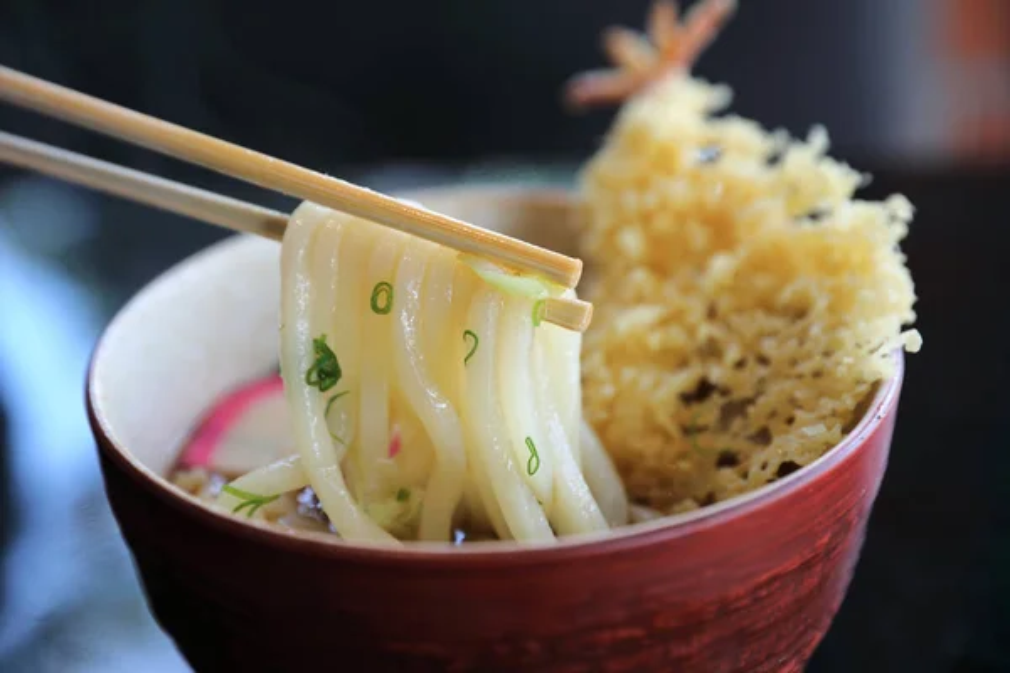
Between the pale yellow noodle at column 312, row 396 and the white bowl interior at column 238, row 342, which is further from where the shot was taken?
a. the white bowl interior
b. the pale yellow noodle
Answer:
a.
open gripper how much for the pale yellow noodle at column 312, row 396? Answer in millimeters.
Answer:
5 millimeters
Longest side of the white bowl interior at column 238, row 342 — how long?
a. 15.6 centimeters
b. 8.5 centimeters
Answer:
a.
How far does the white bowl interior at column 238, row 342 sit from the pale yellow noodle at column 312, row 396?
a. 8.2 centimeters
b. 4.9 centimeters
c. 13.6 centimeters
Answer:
a.
